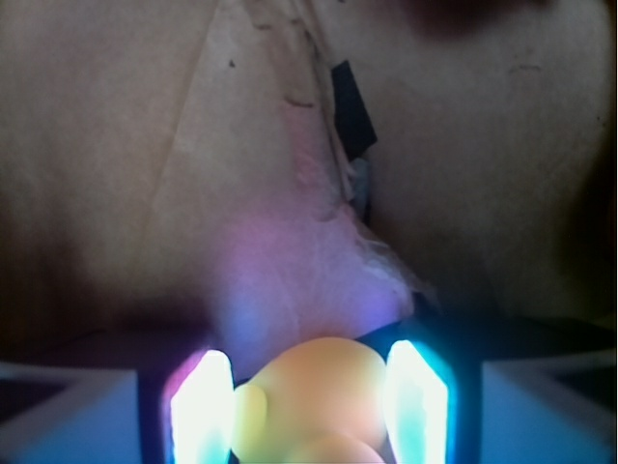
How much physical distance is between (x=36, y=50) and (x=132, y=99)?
0.075 ft

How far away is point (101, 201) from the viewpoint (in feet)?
0.22

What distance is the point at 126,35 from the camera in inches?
2.09

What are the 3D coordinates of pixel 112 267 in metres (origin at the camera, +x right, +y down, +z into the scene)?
(-0.042, 0.007, 0.072)

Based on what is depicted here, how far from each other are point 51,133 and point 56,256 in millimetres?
28

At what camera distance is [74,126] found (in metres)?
0.06

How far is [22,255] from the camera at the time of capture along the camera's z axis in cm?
7.1

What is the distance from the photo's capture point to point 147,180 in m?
0.06

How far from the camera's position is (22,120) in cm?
6.1

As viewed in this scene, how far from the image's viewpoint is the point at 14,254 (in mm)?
70

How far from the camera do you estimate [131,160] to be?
0.205ft

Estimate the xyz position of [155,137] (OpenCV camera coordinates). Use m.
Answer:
(-0.027, -0.019, 0.061)

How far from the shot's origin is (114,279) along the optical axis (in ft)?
0.24

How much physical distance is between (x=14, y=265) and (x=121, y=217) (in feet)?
0.10

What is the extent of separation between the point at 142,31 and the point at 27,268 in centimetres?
6.0

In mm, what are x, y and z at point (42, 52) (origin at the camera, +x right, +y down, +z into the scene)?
(-49, -36, 56)

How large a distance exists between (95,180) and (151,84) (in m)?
0.02
